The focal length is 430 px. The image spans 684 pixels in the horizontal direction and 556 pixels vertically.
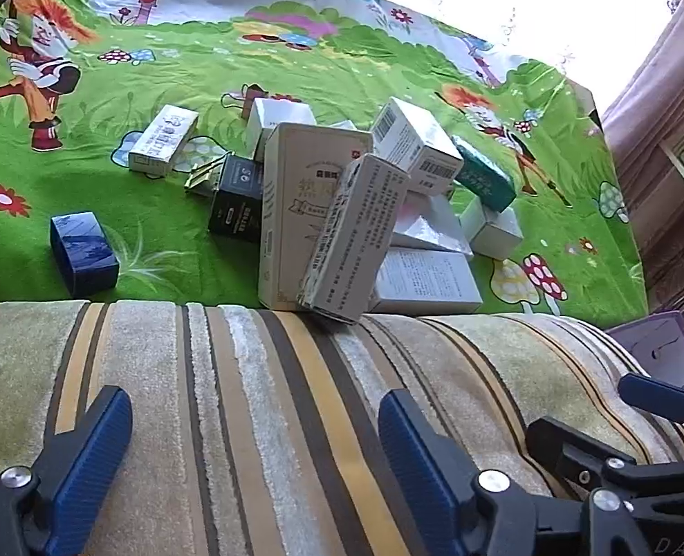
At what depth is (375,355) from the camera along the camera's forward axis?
7.09 inches

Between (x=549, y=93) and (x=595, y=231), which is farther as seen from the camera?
(x=549, y=93)

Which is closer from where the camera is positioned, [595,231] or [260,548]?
[260,548]

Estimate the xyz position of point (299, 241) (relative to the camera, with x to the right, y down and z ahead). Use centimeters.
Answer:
(-2.1, -1.8, 20.9)

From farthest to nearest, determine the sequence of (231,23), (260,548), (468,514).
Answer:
(231,23) → (260,548) → (468,514)

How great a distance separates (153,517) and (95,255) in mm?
164

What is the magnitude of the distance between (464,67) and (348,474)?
0.75 m

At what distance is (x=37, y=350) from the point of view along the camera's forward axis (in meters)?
0.13

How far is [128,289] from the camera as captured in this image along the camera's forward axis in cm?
22.6

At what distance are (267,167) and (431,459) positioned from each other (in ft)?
0.57

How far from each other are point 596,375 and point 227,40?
524 mm

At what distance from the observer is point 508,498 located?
0.07m

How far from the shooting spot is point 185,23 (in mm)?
476

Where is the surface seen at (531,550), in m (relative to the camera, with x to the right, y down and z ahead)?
(0.036, 0.047, 0.059)

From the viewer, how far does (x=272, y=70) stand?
1.459ft

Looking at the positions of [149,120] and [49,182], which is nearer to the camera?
[49,182]

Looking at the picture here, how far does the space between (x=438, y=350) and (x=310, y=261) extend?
0.07 m

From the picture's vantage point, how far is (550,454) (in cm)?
14.9

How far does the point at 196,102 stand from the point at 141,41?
158mm

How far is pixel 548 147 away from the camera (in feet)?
1.95

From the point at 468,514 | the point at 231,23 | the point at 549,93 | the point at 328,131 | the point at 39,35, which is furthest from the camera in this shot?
the point at 549,93

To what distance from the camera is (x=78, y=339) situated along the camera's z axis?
0.450 feet

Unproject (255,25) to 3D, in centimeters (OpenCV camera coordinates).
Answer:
(-10.8, -36.7, 53.2)
